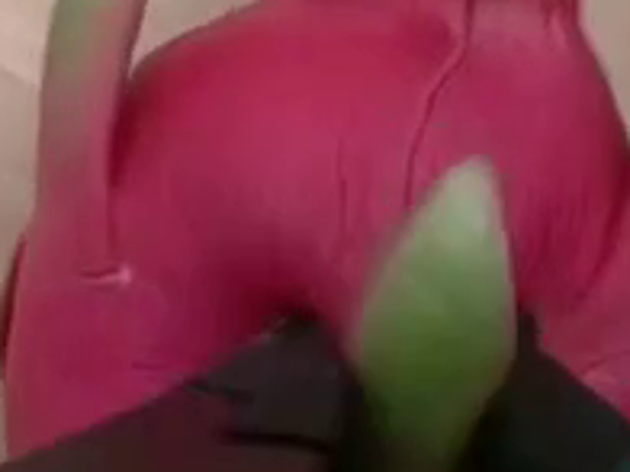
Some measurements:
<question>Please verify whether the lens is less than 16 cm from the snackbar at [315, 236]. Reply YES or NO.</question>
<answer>This photo doesn't show any snackbar.</answer>
<question>Please report the distance between the lens and the point at [297, 207]. (in centimetres)</question>
<answer>9 cm</answer>
